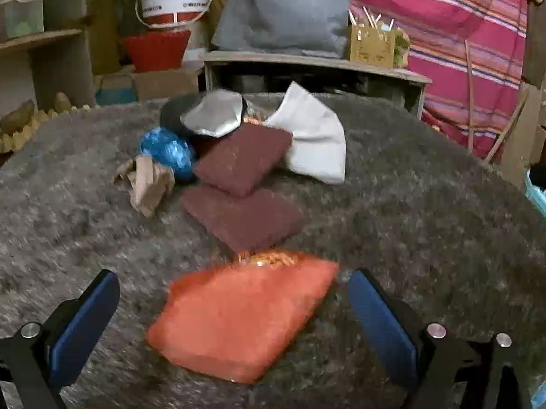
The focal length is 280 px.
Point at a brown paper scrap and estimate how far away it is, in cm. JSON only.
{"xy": [146, 181], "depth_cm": 20.5}
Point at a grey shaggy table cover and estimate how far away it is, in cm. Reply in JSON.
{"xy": [50, 232], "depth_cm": 20.0}
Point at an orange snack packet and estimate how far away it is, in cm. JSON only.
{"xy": [242, 320], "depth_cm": 12.5}
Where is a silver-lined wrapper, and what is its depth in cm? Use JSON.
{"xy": [217, 115], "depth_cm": 26.3}
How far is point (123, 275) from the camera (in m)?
0.167
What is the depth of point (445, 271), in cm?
15.1
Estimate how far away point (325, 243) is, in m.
0.187
